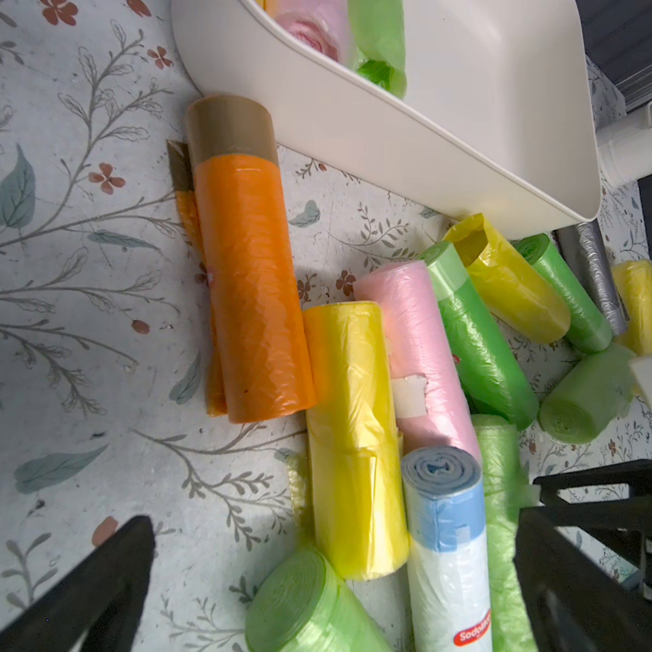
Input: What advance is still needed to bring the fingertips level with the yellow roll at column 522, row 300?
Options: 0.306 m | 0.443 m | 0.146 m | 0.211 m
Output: 0.211 m
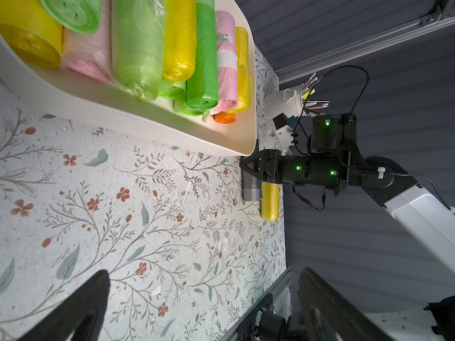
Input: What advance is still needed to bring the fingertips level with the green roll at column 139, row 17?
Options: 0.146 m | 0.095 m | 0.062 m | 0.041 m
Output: 0.146 m
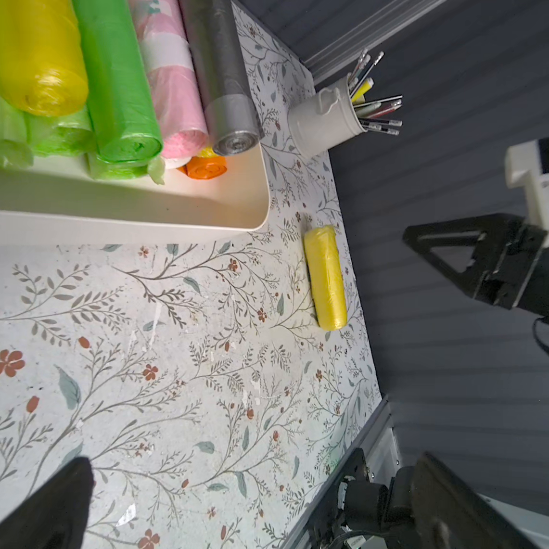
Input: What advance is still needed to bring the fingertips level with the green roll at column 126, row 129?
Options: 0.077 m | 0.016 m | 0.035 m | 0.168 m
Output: 0.168 m
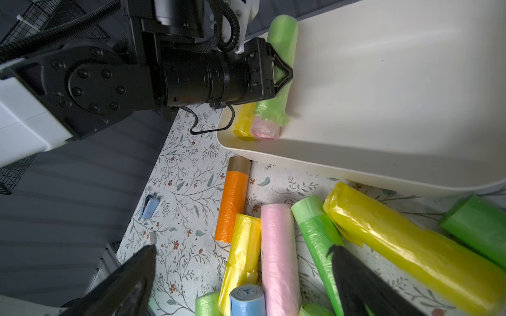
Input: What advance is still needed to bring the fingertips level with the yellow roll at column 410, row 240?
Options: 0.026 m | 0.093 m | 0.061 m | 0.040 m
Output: 0.061 m
